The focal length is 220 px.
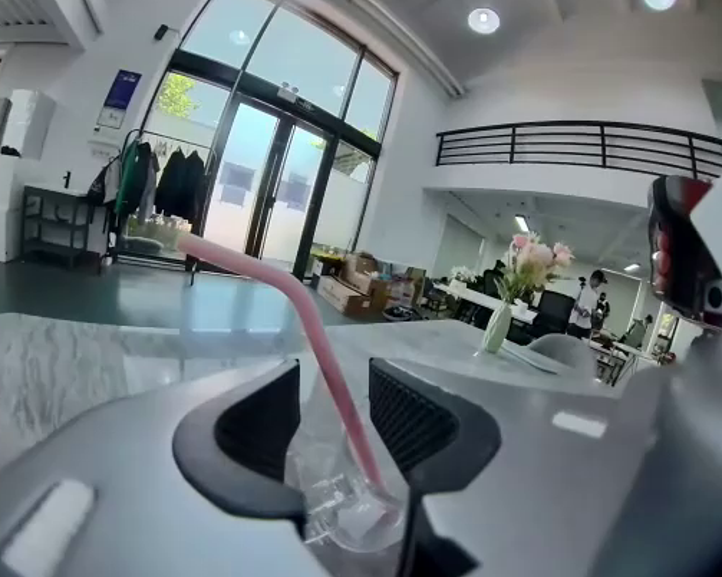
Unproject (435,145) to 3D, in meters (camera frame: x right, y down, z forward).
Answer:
(1.720, -3.091, 4.047)

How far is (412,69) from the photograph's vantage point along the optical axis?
2.969 metres

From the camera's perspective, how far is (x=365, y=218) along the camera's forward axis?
3796mm

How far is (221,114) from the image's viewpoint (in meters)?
1.835

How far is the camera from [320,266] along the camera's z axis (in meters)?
3.376

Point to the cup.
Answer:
(348, 503)

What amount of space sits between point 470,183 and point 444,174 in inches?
24.70

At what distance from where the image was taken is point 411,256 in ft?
15.405

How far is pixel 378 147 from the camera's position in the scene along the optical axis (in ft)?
11.331

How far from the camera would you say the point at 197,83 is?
1480mm

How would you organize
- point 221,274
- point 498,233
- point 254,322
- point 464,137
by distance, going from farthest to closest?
point 498,233, point 464,137, point 221,274, point 254,322

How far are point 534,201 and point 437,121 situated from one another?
266.9cm

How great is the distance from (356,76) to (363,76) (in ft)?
0.675

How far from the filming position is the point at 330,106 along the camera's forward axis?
8.895 feet

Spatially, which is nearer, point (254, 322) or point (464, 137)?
point (254, 322)

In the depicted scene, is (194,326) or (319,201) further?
(319,201)

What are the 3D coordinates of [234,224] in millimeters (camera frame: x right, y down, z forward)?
(-1704, -832, 2540)

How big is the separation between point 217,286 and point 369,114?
3.810m
